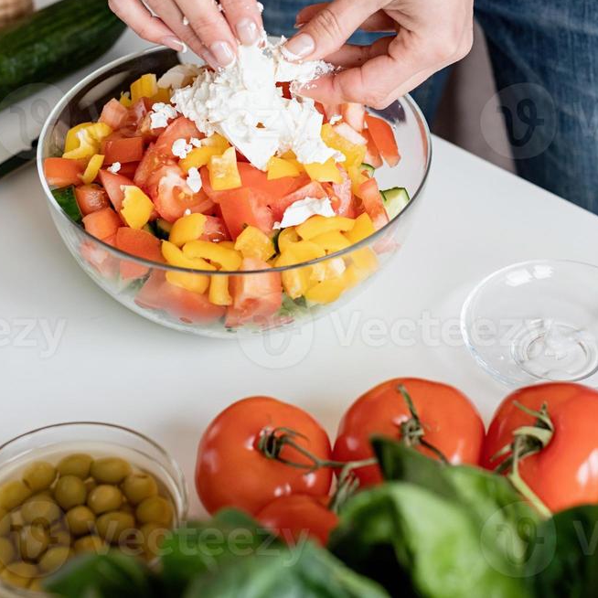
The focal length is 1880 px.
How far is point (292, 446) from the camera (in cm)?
99.3
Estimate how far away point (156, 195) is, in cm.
110.3
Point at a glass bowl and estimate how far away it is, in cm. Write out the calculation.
Location: (242, 288)
Edge pixels: (44, 194), (390, 259)
Size in pixels = sqrt((390 - 44)^2 + (259 - 194)^2) = 352 px
Real size ≈ 20.5 cm
Depth = focal length * real size / size in pixels = 1880 * 20.5 / 352 = 109.5 cm
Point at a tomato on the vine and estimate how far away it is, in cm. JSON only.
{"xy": [562, 443], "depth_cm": 99.3}
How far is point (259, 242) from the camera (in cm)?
108.5
